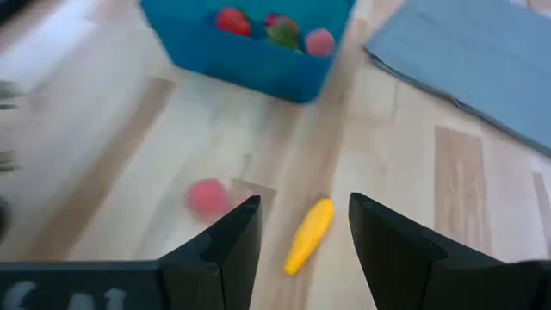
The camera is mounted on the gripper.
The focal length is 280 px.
[request] To correct an aim that landed on the smooth pink ball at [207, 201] when the small round pink toy fruit at [318, 40] was the target, which way in the image should it move, left or right?
[reply] right
[request] After rotating the image 180 degrees, does the smooth pink ball appear to the left of the small round pink toy fruit at [318, 40]?
[reply] no
